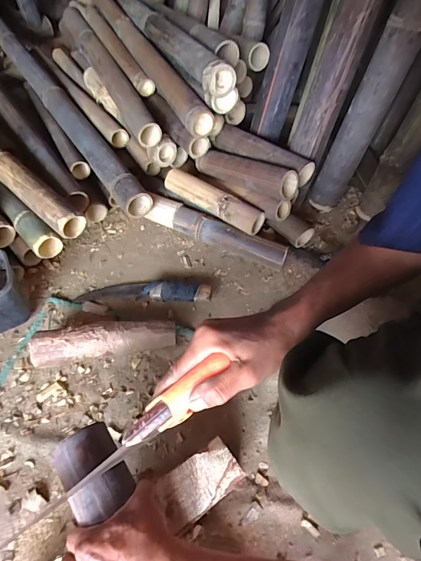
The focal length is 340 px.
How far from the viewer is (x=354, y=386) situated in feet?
0.647

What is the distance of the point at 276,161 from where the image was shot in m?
0.694

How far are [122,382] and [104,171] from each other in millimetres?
450

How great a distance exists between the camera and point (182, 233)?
30.81 inches

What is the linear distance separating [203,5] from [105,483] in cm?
117.6

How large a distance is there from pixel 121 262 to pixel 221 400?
0.514m

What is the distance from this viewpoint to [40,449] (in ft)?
1.799

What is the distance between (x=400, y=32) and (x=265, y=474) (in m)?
0.735

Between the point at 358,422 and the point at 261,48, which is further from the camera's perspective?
the point at 261,48

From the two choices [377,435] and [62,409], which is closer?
[377,435]

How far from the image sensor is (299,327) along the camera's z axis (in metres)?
0.353

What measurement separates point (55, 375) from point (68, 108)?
2.138 feet

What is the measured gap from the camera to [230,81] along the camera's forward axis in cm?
56.5

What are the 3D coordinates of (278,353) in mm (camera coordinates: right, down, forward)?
(67, 72, 339)

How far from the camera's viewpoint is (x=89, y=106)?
884 mm

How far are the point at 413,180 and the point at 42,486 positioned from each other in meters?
0.640

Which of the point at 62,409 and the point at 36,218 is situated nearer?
the point at 62,409

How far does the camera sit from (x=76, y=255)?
77.5 centimetres

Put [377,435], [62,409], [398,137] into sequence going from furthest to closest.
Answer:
[398,137], [62,409], [377,435]

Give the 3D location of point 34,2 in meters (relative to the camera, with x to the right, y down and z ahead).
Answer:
(-0.650, -1.028, 1.258)

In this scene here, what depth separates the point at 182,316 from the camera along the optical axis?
2.274 ft

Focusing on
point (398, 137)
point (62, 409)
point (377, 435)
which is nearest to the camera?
point (377, 435)

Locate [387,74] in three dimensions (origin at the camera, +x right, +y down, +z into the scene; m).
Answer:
(0.308, -0.359, 0.594)
